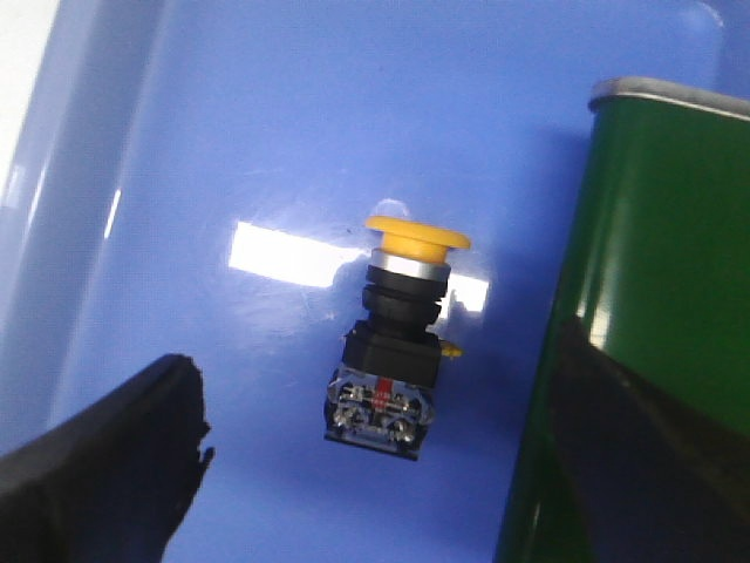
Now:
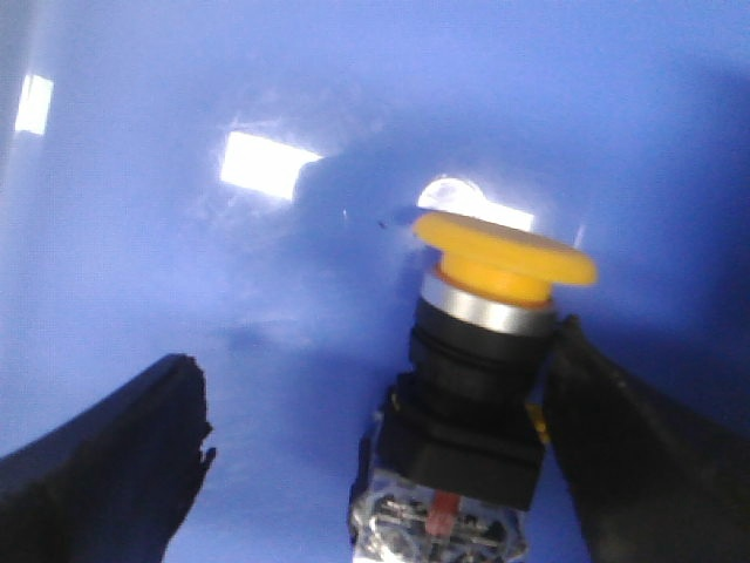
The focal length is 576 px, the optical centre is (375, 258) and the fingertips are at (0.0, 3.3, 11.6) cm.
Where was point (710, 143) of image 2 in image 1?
[547, 172]
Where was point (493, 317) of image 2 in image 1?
[411, 269]
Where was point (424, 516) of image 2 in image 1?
[371, 396]
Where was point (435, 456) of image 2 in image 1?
[375, 354]
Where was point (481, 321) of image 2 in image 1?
[404, 272]
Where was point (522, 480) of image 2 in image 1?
[429, 368]
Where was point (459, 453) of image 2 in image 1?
[390, 352]
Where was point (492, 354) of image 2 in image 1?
[410, 291]
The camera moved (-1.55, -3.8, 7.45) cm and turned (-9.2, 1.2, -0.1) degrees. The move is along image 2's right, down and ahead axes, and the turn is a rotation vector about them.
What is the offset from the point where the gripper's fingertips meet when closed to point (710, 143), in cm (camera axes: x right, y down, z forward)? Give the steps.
Same point in image 1: (547, 172)
Lens distortion: small
Corrected for the turn = (547, 172) rotated by (9.2, -1.2, 0.1) degrees = (540, 75)
Shift in x = 540 − 710 = -170 px
Pixels from centre = 540 − 375 = 165 px
Depth = (focal length × move right − pixels from centre × move ahead) / shift = (576 × (-1.55) − 165 × 7.45) / (-170) = (-892.8 − 1229.25) / (-170) = -2122.05 / (-170) = 12.5 cm
Right of the camera = (x − centre x) × depth / focal length = (710 − 375) × 12.5 / 576 = 7.3 cm
Down from the camera = (y − centre y) × depth / focal length = (143 − 258) × 12.5 / 576 = -2.5 cm
From the fingertips = (right, down, depth) − fingertips = (7.3, -2.5, 12.5) − (0.0, 3.3, 11.6) = (7.3, -5.8, 0.9) cm
Between the fingers? no
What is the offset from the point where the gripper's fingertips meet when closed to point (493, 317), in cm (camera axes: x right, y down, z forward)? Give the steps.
Same point in image 1: (411, 269)
Lens distortion: small
Corrected for the turn = (411, 269) rotated by (9.2, -1.2, 0.1) degrees = (399, 176)
Shift in y = 176 − 317 = -141 px
Pixels from centre = 176 − 258 = -82 px
Depth = (focal length × move down − pixels from centre × move ahead) / shift = (576 × (-3.8) − (-82) × 7.45) / (-141) = (-2188.8 − (-610.9)) / (-141) = -1577.9 / (-141) = 11.2 cm
Right of the camera = (x − centre x) × depth / focal length = (493 − 375) × 11.2 / 576 = 2.3 cm
Down from the camera = (y − centre y) × depth / focal length = (317 − 258) × 11.2 / 576 = 1.1 cm
From the fingertips = (right, down, depth) − fingertips = (2.3, 1.1, 11.2) − (0.0, 3.3, 11.6) = (2.3, -2.2, -0.4) cm
Between the fingers? no
